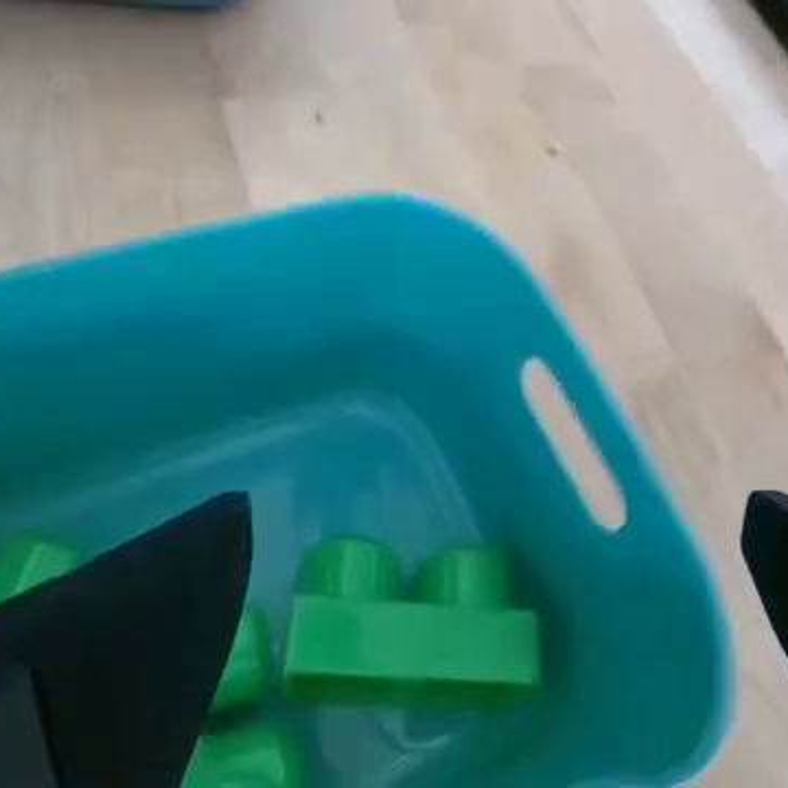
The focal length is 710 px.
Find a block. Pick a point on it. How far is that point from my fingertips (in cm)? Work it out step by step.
Where the fingertips would meet: at (500, 519), depth ≈ 10.9 cm
Block: at (434, 649), depth ≈ 17.5 cm
Forward = object depth - fingertip depth = 17.5 - 10.9 = 6.6 cm
Right of the fingertips ≈ -1.0 cm
Down from the fingertips ≈ 4.3 cm
Total distance = sqrt(forward^2 + right^2 + down^2) = sqrt(6.6^2 + (-1.0)^2 + 4.3^2) = 7.9 cm
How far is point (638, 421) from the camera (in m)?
0.26
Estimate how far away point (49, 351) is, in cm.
16.5
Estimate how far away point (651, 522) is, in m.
0.16
